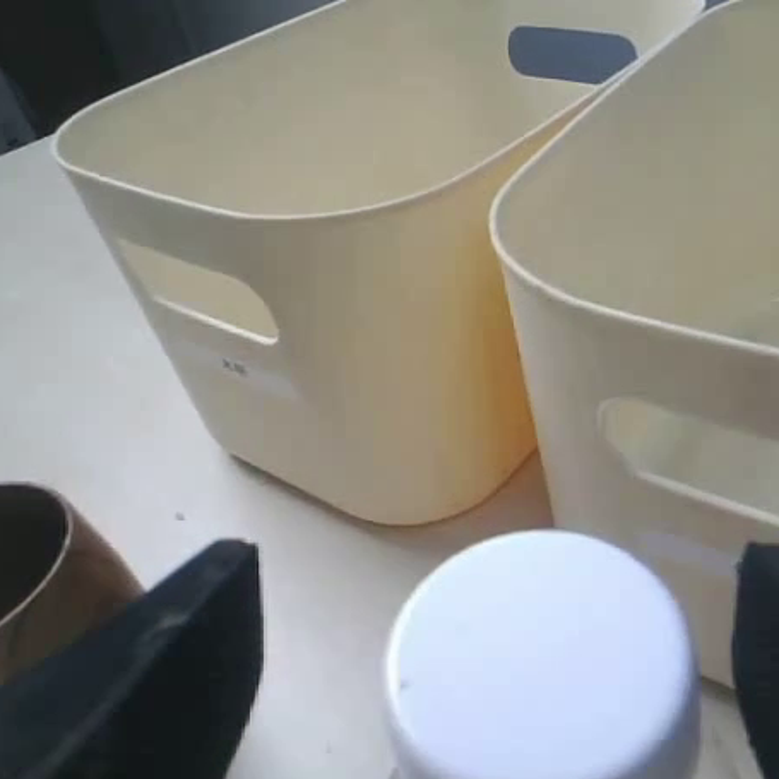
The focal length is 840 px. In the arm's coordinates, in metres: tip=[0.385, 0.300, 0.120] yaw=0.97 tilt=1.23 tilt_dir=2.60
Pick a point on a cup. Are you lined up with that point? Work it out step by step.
Cup: at (48, 598)
Spot straight below the gripper: (503, 600)
Gap right in the image ≈ -0.131 m
Gap up in the image ≈ 0.062 m
Image right, in the arm's axes = (cos(yaw), sin(yaw)) = (cos(0.97), sin(0.97)) = (0.565, 0.825)
Image up, in the arm's axes = (-sin(yaw), cos(yaw)) = (-0.825, 0.565)
Move = gap right · image right + gap up · image up = -0.131 · (0.565, 0.825) + 0.062 · (-0.825, 0.565) = (-0.125, -0.073) m
Goal = tip + move = (0.385, 0.300) + (-0.125, -0.073) = (0.260, 0.227) m
Length of the move = √((-0.125)² + (-0.073)²) = 0.145 m
Lined up (within 0.02 m)? 0.145 ≥ 0.02, so no
